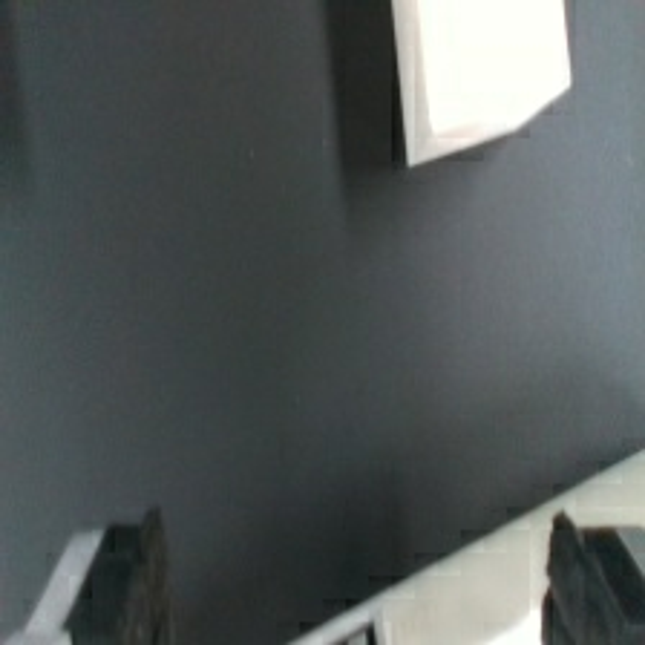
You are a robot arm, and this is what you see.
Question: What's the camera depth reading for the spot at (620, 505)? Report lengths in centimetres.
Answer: 12.5

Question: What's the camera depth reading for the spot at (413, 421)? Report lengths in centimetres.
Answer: 12.9

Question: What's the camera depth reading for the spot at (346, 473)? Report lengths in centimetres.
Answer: 12.9

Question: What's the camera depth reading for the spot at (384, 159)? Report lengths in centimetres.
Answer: 12.8

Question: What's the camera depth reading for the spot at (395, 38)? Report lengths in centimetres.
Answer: 12.7

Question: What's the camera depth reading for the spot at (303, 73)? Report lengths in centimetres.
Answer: 12.7

